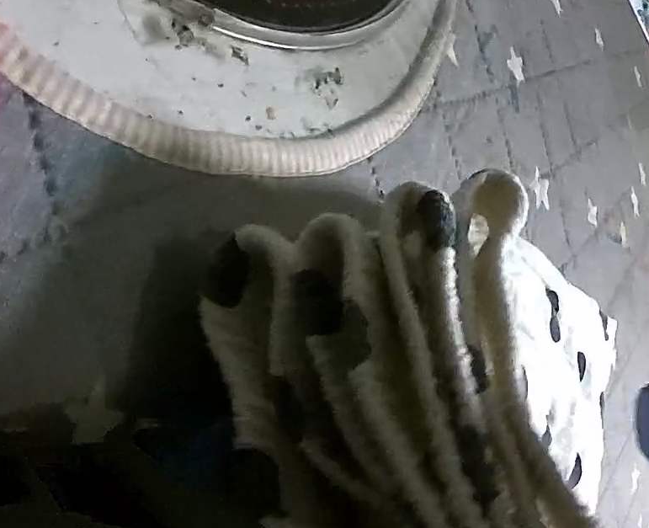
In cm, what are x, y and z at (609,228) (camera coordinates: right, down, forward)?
(20.2, -2.5, 41.4)

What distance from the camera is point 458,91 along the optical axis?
268 mm

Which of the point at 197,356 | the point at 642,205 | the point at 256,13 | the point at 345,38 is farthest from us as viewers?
the point at 642,205

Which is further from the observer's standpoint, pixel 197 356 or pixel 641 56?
pixel 641 56

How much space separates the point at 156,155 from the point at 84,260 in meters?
0.03

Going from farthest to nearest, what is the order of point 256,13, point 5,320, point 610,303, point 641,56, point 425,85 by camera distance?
point 641,56
point 610,303
point 425,85
point 256,13
point 5,320

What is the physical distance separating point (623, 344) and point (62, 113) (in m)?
0.40

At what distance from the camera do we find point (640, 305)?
1.498 feet

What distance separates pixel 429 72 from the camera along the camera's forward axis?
0.25 meters

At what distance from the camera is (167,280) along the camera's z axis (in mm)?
152

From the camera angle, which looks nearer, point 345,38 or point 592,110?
point 345,38

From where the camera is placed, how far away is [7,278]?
4.73 inches

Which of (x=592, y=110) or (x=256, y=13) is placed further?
(x=592, y=110)

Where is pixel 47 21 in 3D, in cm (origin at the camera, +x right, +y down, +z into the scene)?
(-6.8, -5.5, 13.0)

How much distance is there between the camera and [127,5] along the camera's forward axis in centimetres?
14.8

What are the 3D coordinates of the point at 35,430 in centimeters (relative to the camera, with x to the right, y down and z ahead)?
(-6.3, 3.5, 12.1)

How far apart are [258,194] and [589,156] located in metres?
0.30

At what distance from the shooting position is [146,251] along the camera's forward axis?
0.485 ft

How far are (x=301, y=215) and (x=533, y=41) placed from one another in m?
0.23

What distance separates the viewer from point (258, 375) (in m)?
0.14

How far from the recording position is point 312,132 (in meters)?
0.20

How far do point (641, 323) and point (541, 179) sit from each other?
8.28 inches

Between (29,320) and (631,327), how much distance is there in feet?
1.40
